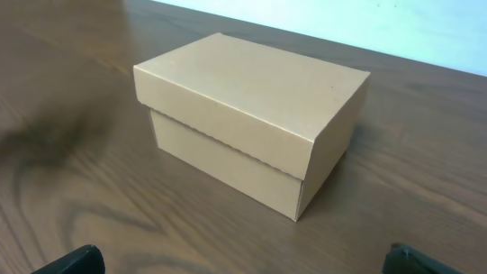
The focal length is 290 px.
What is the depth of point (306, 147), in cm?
21.2
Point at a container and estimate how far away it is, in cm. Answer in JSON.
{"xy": [251, 100], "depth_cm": 24.3}
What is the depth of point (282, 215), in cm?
28.5
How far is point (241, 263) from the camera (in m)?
0.248
